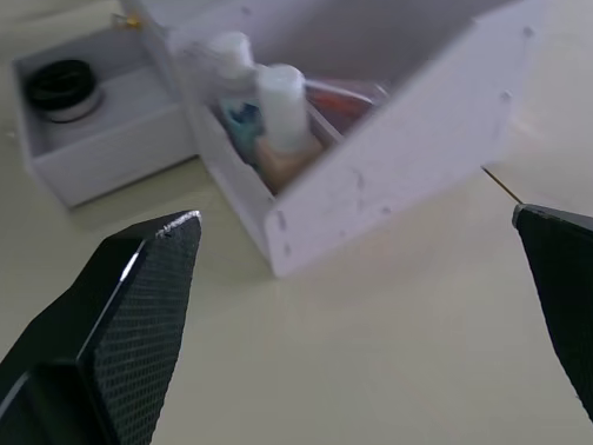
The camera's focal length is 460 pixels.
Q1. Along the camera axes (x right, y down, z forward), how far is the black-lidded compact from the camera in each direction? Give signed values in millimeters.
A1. (-199, -75, 362)

